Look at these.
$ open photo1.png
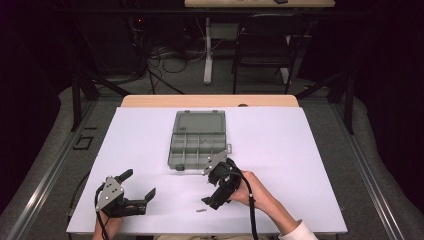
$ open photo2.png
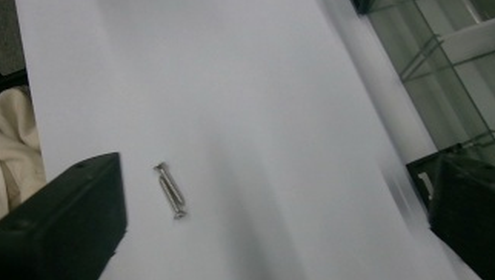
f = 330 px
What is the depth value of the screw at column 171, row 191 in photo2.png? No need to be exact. 7 in
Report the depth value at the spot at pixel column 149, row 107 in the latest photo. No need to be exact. 7 in
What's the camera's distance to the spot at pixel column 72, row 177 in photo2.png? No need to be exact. 3 in
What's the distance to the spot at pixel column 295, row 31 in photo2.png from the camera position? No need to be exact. 8 in
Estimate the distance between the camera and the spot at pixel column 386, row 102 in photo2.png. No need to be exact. 7 in
